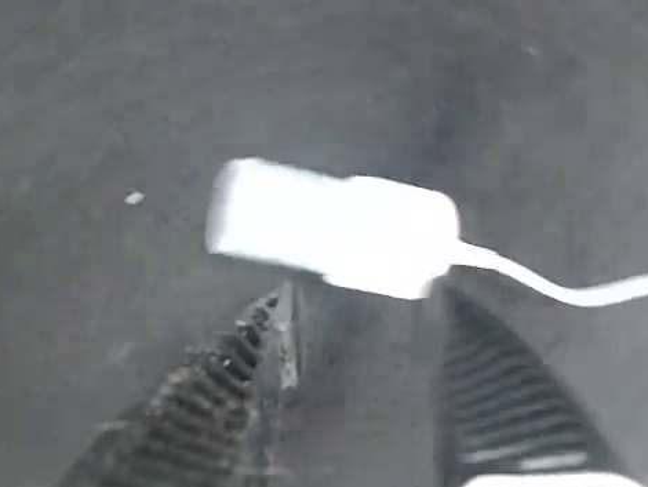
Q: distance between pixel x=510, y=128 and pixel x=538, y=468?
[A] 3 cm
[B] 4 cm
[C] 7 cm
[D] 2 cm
C

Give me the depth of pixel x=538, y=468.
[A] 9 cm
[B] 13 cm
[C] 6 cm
A

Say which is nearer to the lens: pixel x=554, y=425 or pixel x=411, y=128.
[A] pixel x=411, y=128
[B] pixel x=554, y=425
B

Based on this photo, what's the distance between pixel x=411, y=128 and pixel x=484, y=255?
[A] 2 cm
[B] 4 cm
B

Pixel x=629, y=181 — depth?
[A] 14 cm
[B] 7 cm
A

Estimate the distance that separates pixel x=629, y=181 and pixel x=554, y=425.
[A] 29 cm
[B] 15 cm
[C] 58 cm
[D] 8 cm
D

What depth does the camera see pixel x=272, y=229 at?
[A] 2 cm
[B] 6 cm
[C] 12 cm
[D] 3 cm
C

